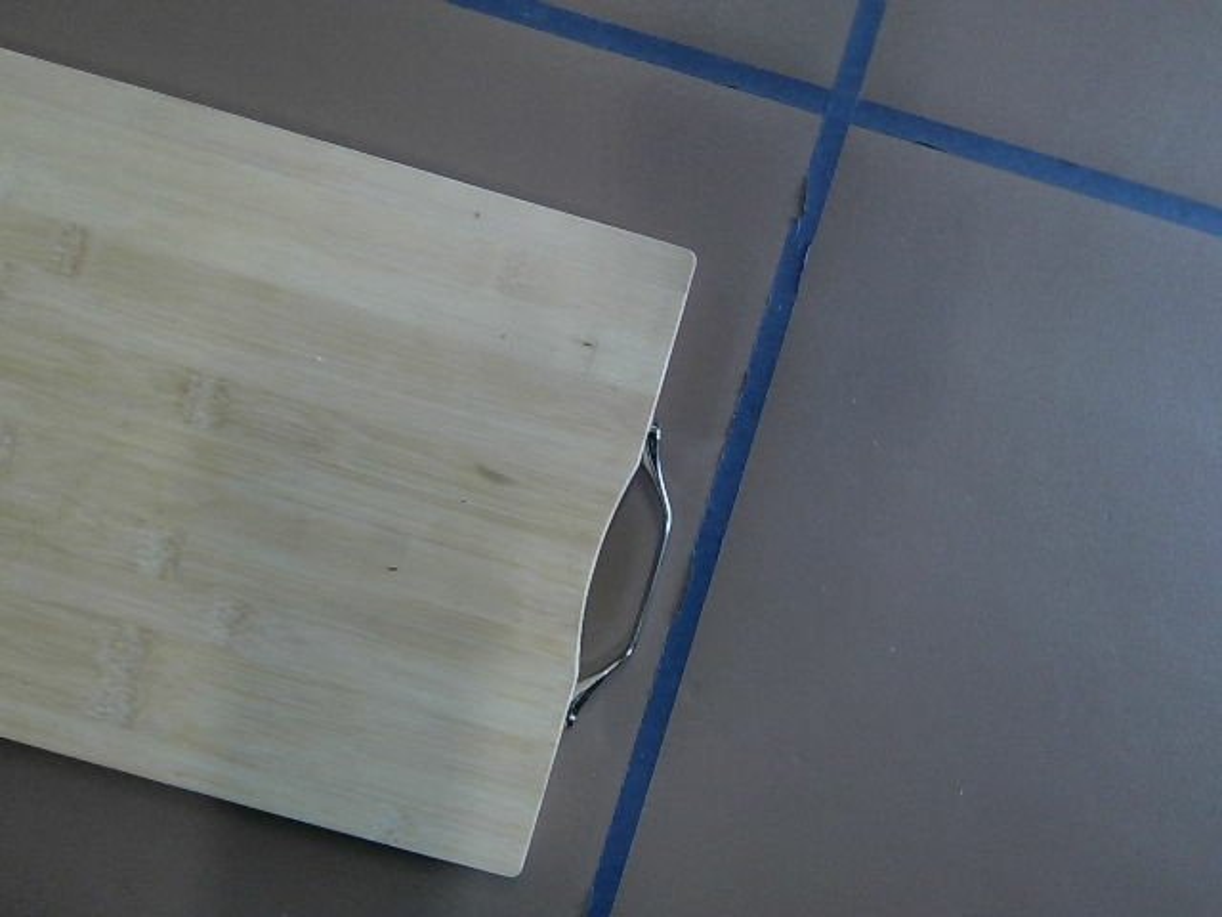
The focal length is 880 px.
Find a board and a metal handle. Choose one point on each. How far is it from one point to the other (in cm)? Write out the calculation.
Board: pixel (329, 392), depth ≈ 32.1 cm
Metal handle: pixel (652, 459), depth ≈ 33.4 cm
Difference across the image ≈ 12.0 cm
Depth difference = 33.4 - 32.1 = 1.3 cm
Distance = √(difference across the image² + depth difference²) = √(12.0² + 1.3²) = 12.1 cm
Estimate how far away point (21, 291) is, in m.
0.32
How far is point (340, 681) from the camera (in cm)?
32.3
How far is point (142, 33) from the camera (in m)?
0.33
